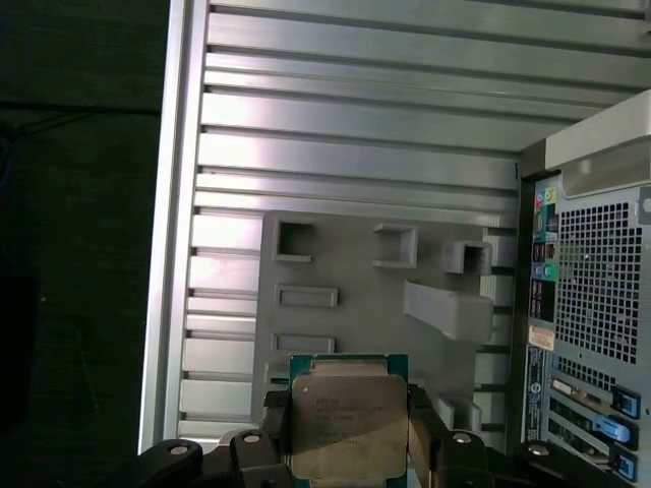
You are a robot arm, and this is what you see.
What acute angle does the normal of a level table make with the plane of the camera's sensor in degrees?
86°

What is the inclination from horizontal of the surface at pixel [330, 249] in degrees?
1°

